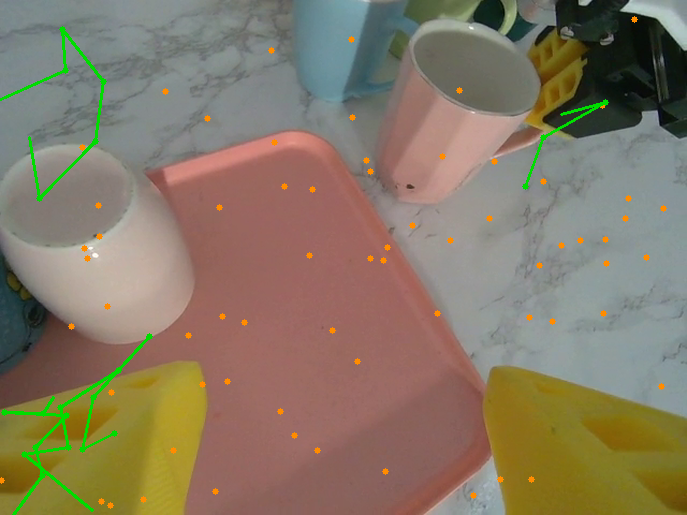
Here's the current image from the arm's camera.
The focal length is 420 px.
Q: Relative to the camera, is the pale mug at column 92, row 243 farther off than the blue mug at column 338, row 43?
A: no
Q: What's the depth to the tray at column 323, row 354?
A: 27.0 cm
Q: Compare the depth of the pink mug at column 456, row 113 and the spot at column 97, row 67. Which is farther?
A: the spot at column 97, row 67
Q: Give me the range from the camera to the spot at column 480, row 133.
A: 24.3 cm
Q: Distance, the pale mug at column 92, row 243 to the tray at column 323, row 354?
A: 15.2 cm
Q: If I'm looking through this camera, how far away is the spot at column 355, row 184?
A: 31.8 cm
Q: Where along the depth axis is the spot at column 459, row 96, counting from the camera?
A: 29.6 cm
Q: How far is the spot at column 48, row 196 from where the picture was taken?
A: 16.8 cm
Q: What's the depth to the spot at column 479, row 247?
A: 33.4 cm
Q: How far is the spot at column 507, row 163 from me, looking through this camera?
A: 37.9 cm
